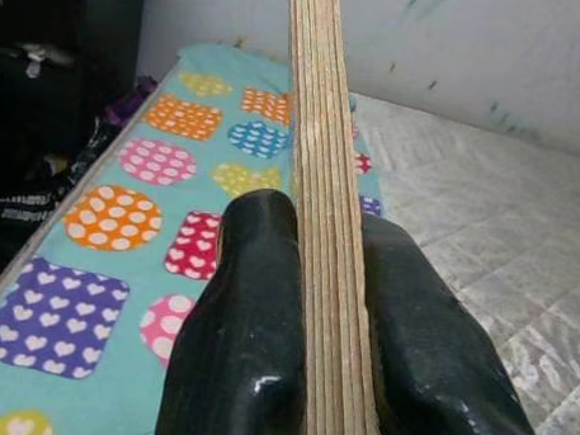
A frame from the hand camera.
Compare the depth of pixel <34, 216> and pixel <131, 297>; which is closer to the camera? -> Pixel <131, 297>.
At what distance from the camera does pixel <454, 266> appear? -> Around 0.812 m.
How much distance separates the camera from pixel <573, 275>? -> Around 0.886 m.
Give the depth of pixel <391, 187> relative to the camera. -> Around 0.972 m.
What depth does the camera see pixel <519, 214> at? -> Around 1.025 m.
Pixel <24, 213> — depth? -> Around 1.039 m.
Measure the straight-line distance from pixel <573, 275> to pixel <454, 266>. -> Around 0.235 m.
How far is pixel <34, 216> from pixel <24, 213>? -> Around 0.024 m.
